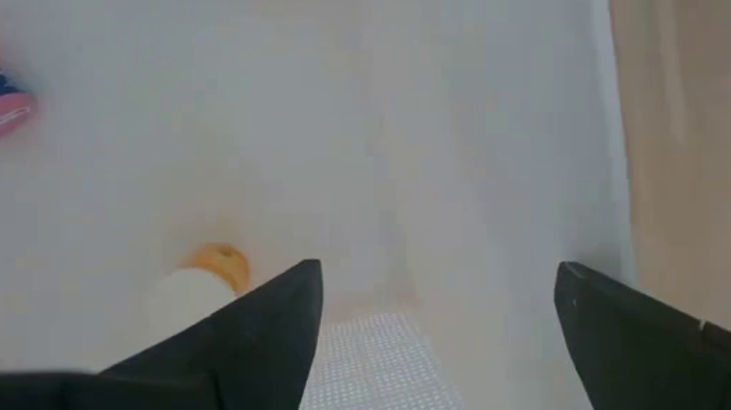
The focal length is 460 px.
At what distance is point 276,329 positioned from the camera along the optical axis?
0.268ft

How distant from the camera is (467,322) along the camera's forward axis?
31.6 cm

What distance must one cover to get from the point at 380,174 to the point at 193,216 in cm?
11.7

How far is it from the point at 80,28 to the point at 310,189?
152 millimetres

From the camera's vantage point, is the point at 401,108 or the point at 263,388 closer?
the point at 263,388

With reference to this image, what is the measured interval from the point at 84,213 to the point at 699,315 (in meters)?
0.435

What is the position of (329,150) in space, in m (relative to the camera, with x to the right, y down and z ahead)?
(-0.022, -0.034, 0.285)

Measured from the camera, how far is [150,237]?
0.285 meters

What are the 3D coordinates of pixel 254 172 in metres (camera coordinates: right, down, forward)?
(-0.067, -0.020, 0.283)

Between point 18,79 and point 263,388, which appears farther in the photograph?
point 18,79

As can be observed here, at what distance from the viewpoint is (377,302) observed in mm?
308

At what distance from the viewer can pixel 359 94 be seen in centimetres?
28.0

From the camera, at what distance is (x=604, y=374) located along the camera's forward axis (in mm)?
80

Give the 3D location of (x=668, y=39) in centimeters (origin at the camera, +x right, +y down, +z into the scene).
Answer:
(20.5, -11.2, 29.3)

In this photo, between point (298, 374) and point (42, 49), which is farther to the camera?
point (42, 49)

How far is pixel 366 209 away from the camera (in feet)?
0.967

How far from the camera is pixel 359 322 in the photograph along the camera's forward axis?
1.016 feet

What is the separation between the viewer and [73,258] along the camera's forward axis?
0.927 feet

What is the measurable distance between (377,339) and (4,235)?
23.3 cm

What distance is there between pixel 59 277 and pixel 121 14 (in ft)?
0.522

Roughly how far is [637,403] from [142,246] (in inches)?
11.03
